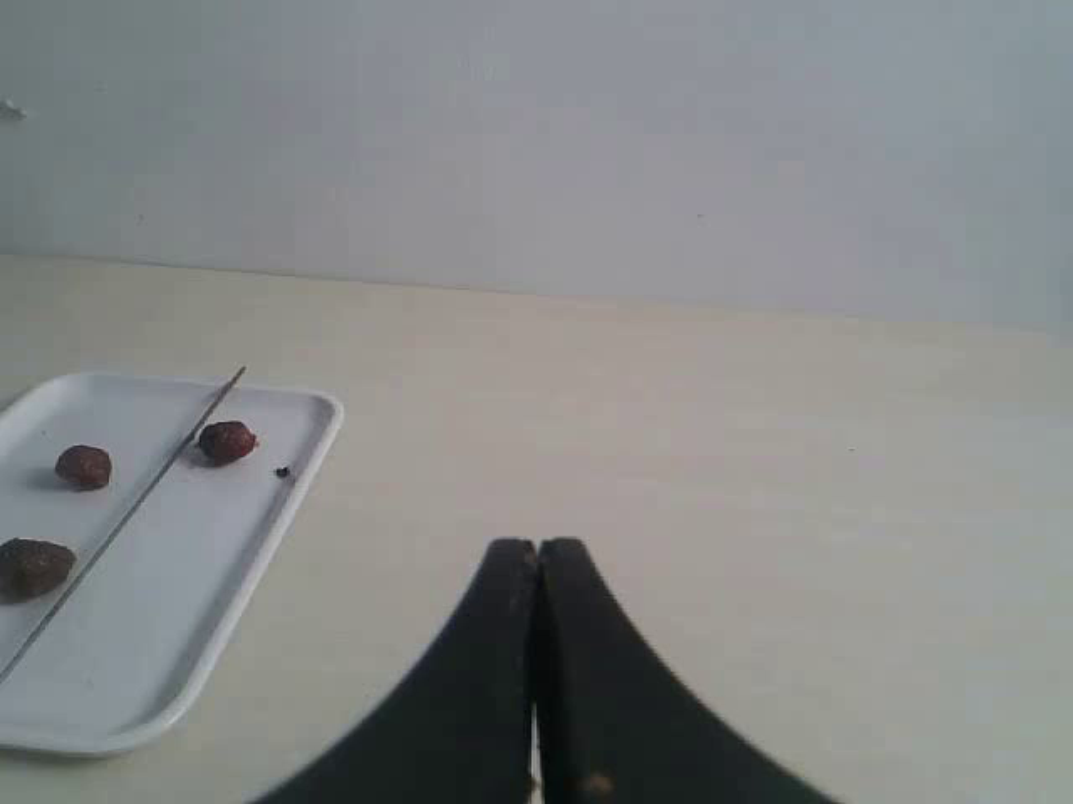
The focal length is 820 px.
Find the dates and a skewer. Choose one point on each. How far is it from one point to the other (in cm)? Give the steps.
Dates: at (32, 566), depth ≈ 37.1 cm
Skewer: at (131, 513), depth ≈ 43.1 cm
Gap in the image plane ≈ 2.0 cm
Depth gap = 43.1 - 37.1 = 6.0 cm
Distance = √(gap in the image plane² + depth gap²) = √(2.0² + 6.0²) = 6.3 cm
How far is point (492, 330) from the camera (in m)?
0.638
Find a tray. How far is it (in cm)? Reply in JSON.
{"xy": [200, 570], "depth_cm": 39.8}
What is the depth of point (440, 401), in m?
0.545
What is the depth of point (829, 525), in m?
0.457
